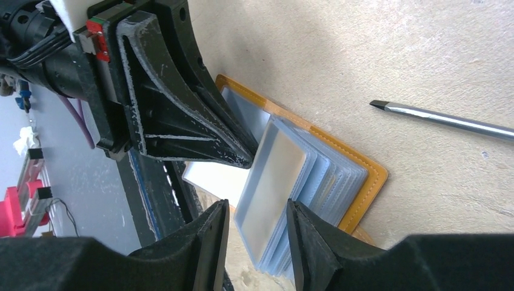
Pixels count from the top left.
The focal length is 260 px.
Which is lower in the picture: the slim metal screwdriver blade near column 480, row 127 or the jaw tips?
The jaw tips
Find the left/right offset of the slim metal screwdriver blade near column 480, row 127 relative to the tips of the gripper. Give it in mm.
Right: 101 millimeters
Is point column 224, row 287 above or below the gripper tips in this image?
Below
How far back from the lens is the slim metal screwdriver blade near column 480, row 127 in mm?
118 millimeters
